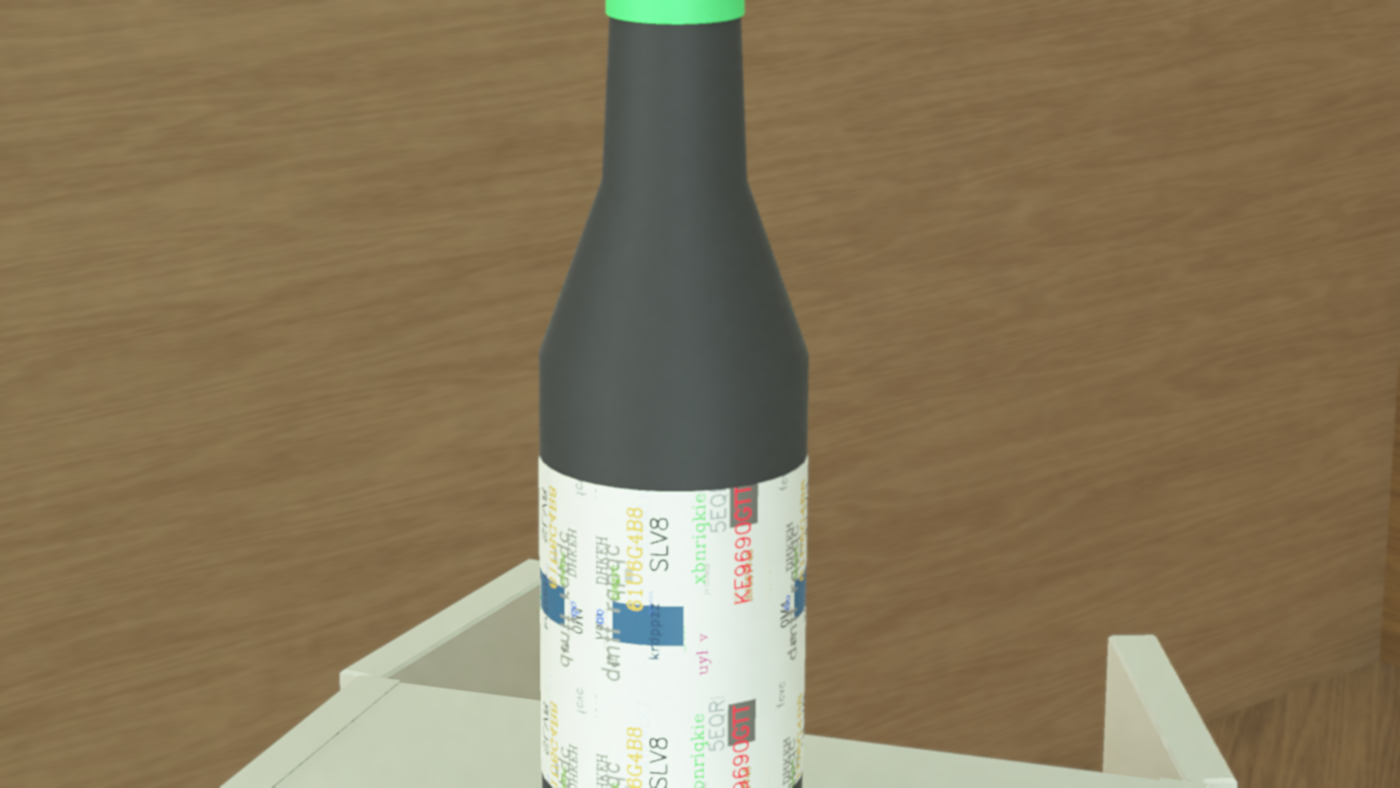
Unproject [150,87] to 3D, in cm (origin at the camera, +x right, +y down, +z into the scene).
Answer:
(-53.2, -29.7, 320.9)

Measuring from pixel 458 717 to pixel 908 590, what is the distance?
3192mm

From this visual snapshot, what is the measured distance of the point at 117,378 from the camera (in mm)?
3253

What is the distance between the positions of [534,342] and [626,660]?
2.877m

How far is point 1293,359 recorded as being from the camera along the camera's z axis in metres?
4.483

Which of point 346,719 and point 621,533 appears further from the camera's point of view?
point 346,719

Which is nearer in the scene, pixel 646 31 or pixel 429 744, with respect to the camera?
pixel 646 31

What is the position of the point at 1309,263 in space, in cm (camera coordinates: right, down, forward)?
(82.0, -17.6, 446.2)

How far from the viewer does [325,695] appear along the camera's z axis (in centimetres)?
350.7

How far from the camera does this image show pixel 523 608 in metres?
1.003

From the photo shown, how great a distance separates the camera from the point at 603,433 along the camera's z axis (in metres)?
0.714

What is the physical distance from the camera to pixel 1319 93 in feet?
14.436

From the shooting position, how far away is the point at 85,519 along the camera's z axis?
3.263 meters

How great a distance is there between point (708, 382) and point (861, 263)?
126.04 inches

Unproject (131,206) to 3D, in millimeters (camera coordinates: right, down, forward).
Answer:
(-553, -182, 3222)

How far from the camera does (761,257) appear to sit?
2.362ft

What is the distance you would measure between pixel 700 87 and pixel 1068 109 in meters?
3.418

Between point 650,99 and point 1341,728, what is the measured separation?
12.903 feet

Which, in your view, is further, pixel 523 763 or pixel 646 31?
pixel 523 763

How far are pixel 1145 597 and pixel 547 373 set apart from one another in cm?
371.8

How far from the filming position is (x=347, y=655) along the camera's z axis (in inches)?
138.39
